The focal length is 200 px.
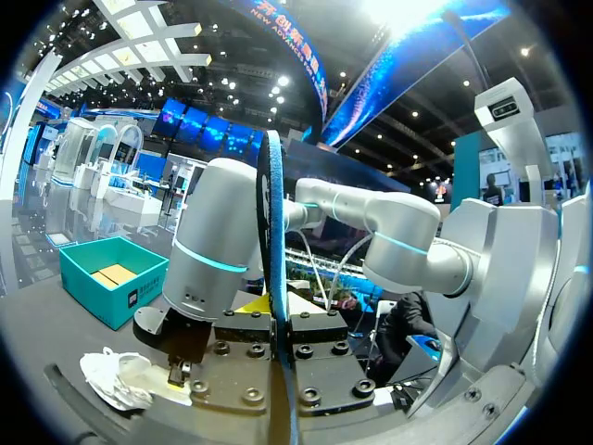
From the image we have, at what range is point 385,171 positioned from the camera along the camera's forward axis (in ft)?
22.056

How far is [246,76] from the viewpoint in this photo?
4227mm

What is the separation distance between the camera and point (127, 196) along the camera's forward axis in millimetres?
3753

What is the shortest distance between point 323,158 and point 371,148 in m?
5.211

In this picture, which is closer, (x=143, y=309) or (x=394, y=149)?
(x=143, y=309)

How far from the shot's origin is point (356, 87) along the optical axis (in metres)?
3.660

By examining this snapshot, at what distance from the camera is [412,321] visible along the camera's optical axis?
1.004m

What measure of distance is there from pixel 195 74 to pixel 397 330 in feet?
23.429

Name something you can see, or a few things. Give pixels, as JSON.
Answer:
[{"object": "shoe", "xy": [119, 380]}, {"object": "insole", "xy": [275, 233]}]

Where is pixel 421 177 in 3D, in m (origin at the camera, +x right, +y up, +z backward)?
(5.239, 1.768, -6.435)

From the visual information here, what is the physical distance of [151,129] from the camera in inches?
206.30

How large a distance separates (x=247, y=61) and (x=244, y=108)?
7.640 ft

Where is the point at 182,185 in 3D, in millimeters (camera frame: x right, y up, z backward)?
(-3396, 1141, -5512)

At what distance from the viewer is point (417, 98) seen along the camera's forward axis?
342.7 cm

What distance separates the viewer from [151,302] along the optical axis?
21.28 inches

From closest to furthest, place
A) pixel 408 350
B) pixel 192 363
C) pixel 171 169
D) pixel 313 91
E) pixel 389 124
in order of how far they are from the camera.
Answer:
pixel 192 363, pixel 408 350, pixel 313 91, pixel 389 124, pixel 171 169

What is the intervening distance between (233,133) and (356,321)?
20.851 feet

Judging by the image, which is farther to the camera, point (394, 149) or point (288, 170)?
point (394, 149)
